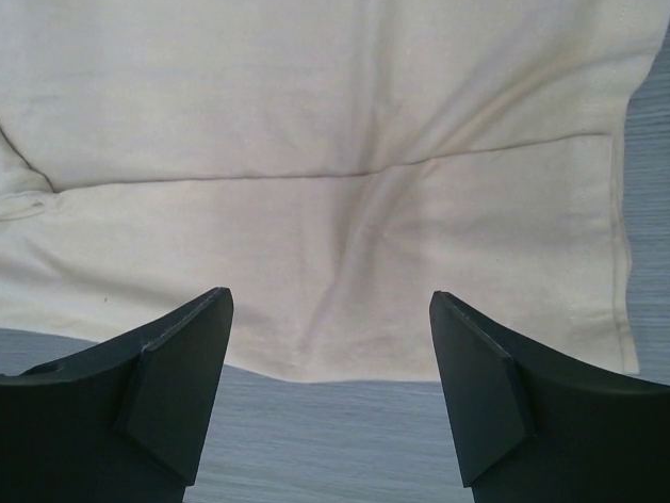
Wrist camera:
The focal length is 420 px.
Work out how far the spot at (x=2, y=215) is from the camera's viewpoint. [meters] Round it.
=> 0.36 meters
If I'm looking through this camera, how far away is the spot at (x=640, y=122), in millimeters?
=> 226 millimeters
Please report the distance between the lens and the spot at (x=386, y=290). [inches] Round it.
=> 11 inches
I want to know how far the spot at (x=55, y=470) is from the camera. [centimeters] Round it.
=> 6 centimeters
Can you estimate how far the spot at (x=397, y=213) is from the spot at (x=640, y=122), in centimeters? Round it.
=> 14 centimeters
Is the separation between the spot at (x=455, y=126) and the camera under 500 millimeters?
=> Yes
